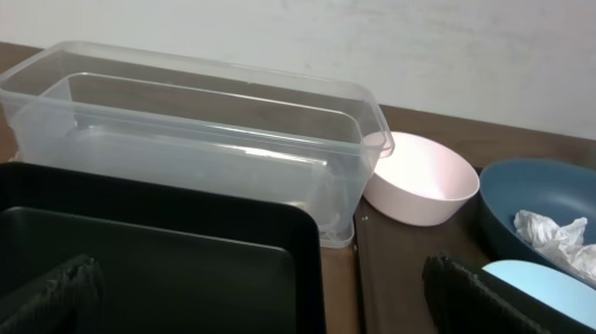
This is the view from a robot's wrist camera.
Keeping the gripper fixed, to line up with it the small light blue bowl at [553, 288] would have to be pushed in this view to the left.
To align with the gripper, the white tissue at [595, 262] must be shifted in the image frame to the left.
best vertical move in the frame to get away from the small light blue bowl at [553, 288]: up
